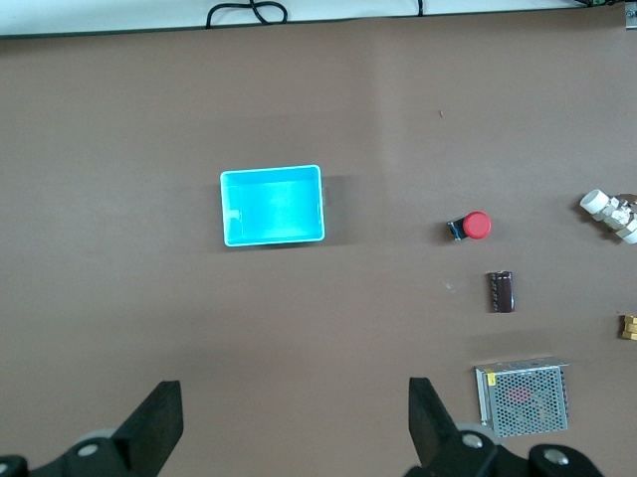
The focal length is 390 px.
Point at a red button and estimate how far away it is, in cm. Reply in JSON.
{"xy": [476, 224], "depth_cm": 53.5}
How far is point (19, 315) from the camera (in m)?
0.633
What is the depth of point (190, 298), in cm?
62.3
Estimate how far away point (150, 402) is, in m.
0.129
